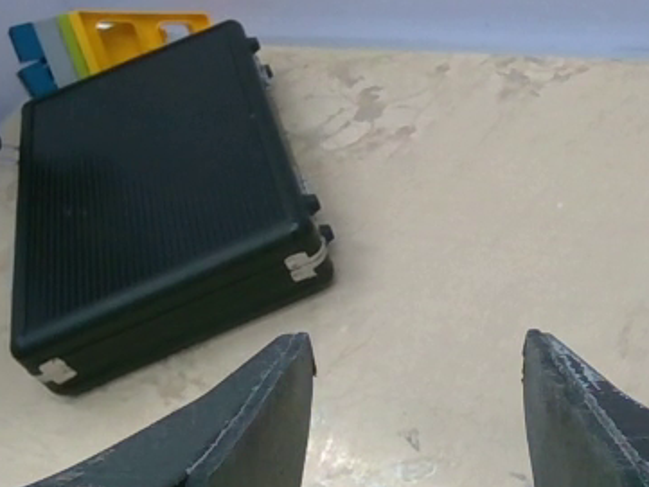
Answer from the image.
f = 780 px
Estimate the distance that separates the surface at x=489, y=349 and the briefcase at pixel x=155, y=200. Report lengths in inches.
10in.
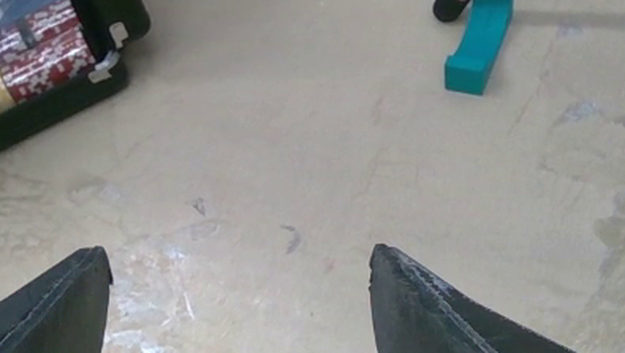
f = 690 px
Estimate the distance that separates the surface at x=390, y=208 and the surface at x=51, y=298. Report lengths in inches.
13in.
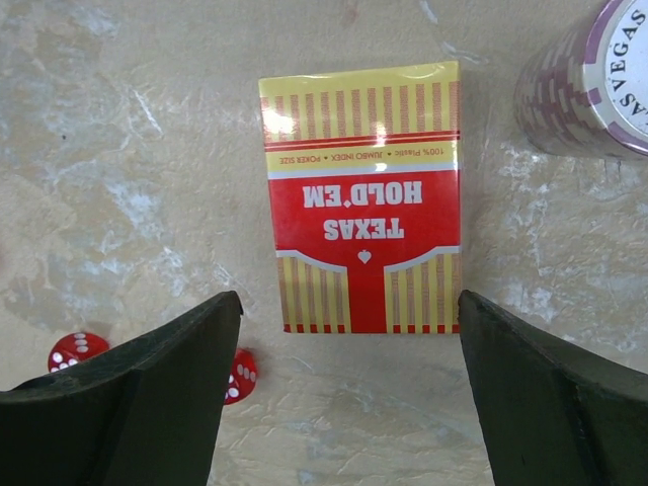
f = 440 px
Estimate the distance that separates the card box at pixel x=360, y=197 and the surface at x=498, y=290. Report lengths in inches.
3in.
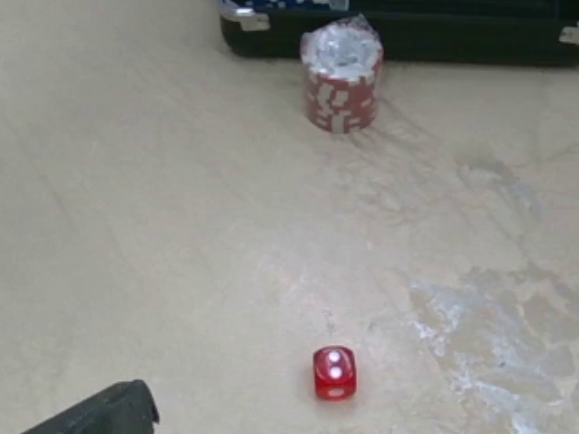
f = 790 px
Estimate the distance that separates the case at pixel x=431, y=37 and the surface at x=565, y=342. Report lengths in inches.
7in.
